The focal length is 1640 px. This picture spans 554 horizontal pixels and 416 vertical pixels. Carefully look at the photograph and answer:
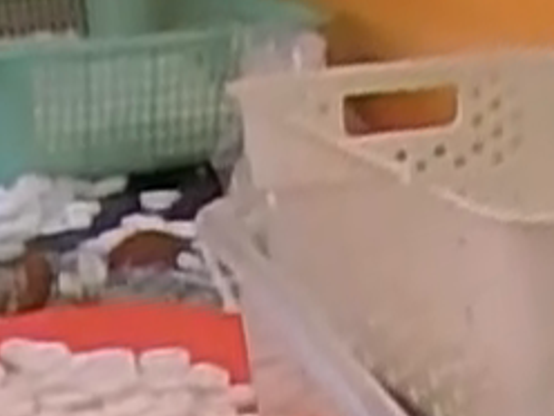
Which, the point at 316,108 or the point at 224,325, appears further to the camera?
the point at 316,108

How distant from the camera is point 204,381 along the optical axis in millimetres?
707

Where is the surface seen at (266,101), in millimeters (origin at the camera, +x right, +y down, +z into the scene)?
(-5, -55, 862)

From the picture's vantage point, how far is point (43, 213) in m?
1.03

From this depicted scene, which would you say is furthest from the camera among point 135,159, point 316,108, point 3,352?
point 135,159

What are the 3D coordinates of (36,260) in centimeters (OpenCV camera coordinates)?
(-12.9, 2.8, 89.0)

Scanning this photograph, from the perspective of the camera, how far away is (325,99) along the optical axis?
86.3 centimetres

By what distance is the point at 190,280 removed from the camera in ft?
2.82

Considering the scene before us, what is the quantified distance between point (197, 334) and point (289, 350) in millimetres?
53

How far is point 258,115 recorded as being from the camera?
85.8cm

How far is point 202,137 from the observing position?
1136mm

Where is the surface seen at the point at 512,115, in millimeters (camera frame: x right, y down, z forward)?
(128, -50, 891)

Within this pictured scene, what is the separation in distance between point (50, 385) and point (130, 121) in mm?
434

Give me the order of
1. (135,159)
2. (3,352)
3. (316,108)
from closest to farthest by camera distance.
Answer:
(3,352), (316,108), (135,159)

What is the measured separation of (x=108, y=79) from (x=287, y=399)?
0.47 m

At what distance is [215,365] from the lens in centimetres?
71.2

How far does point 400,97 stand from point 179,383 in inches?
9.29

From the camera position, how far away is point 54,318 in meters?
0.75

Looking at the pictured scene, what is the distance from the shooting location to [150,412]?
66.9 centimetres

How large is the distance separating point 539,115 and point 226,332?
0.26 meters

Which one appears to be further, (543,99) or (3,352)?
(543,99)

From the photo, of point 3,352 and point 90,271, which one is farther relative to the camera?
point 90,271
